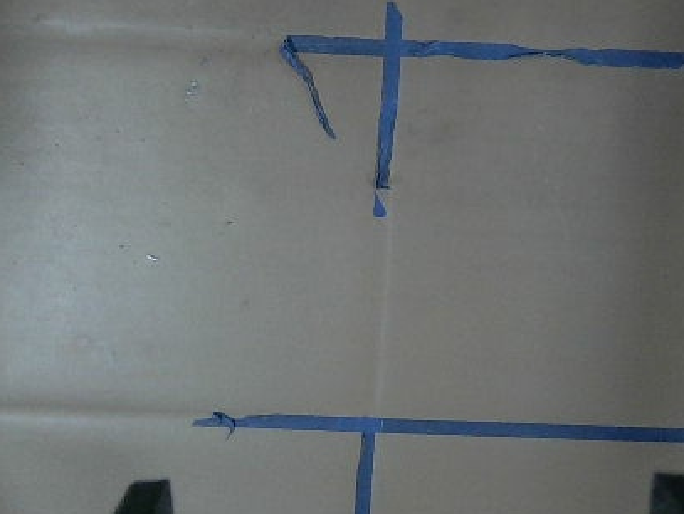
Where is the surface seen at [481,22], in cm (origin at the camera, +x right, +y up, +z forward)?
(8.3, 13.9, 45.3)

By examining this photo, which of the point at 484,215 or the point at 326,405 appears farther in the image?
the point at 326,405

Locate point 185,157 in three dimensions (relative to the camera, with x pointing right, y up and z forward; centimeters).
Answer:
(-9.5, 6.1, 47.1)

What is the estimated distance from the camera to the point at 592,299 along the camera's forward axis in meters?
0.497

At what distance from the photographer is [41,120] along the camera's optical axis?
46.4 cm

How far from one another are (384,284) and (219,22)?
18.9cm

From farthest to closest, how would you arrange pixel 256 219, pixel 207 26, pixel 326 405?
pixel 326 405
pixel 256 219
pixel 207 26

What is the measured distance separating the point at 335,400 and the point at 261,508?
0.091 metres

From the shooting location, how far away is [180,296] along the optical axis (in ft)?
1.618

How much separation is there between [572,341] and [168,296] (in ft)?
0.850

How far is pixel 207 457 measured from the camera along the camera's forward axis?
0.521 meters

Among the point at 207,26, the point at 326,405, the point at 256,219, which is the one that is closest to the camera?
the point at 207,26

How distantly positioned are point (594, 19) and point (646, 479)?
305 millimetres

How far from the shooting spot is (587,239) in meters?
0.487

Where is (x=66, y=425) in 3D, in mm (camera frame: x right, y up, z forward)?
(-178, -109, 515)

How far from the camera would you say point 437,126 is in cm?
46.8

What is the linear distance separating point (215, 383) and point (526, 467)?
212 millimetres

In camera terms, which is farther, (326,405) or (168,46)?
(326,405)

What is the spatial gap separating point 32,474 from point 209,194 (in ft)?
0.732

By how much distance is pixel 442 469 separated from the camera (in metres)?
0.523

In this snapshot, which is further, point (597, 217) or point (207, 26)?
point (597, 217)

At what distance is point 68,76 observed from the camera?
0.458 metres

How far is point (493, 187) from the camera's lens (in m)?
0.478
